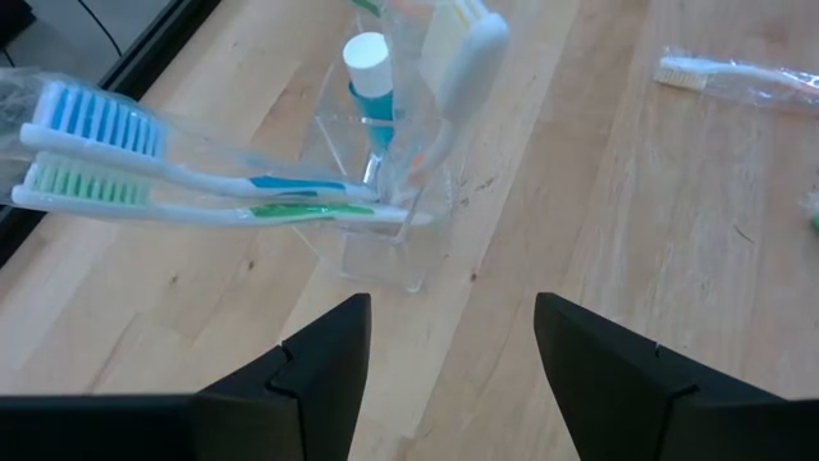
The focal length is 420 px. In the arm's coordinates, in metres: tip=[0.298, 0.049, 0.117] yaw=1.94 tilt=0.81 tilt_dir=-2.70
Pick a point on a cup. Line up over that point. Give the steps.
Cup: pixel (383, 219)
Going straight down, the gripper lands at: (451, 374)
Error right in the picture ≈ -0.030 m
Error up in the picture ≈ 0.069 m
Picture right, in the arm's axes = (cos(yaw), sin(yaw)) = (cos(1.94), sin(1.94)) = (-0.361, 0.933)
Picture up, in the arm's axes = (-sin(yaw), cos(yaw)) = (-0.933, -0.361)
Move = error right × picture right + error up × picture up = -0.030 × (-0.361, 0.933) + 0.069 × (-0.933, -0.361) = (-0.054, -0.053) m
New position = tip + move = (0.298, 0.049) + (-0.054, -0.053) = (0.244, -0.004) m
Length of the move = √((-0.054)² + (-0.053)²) = 0.076 m
Already lined up (within 0.02 m)? 0.076 ≥ 0.02, so no
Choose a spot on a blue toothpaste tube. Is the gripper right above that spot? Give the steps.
Blue toothpaste tube: pixel (373, 78)
Going straight down, the gripper lands at: (451, 374)
Error right in the picture ≈ -0.030 m
Error up in the picture ≈ 0.119 m
Picture right, in the arm's axes = (cos(yaw), sin(yaw)) = (cos(1.94), sin(1.94)) = (-0.361, 0.933)
Picture up, in the arm's axes = (-sin(yaw), cos(yaw)) = (-0.933, -0.361)
Move = error right × picture right + error up × picture up = -0.030 × (-0.361, 0.933) + 0.119 × (-0.933, -0.361) = (-0.100, -0.071) m
New position = tip + move = (0.298, 0.049) + (-0.100, -0.071) = (0.198, -0.022) m
Length of the move = √((-0.100)² + (-0.071)²) = 0.123 m
Lined up (within 0.02 m)? 0.123 ≥ 0.02, so no
